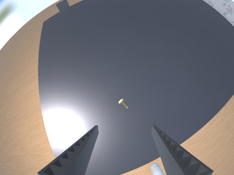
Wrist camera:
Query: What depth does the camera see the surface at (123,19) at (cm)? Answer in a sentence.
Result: The camera sees the surface at (123,19) at a depth of 38.5 cm.
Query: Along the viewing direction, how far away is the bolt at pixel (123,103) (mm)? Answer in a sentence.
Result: Relative to the camera, the bolt at pixel (123,103) sits at a depth of 262 mm.
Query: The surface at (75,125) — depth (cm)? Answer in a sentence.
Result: From where the picture was taken, the surface at (75,125) is about 27.0 cm away.
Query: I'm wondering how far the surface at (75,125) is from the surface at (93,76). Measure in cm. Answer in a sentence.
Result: As the crow flies, the surface at (93,76) to the surface at (75,125) is 14.7 cm.
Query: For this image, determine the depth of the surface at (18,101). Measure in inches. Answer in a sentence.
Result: The camera is separated from the surface at (18,101) by 54.2 in.
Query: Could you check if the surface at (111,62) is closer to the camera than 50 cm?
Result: Yes
